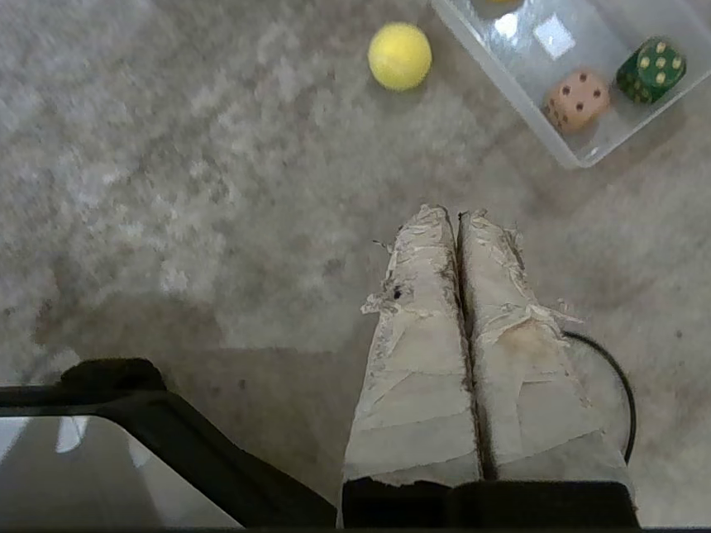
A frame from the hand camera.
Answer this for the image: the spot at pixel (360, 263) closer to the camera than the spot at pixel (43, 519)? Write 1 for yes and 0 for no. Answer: 0
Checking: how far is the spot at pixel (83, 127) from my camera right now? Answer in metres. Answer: About 0.645 meters.
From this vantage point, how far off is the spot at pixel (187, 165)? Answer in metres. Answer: About 0.625 meters.
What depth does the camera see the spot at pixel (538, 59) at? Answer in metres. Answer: About 0.566 meters.
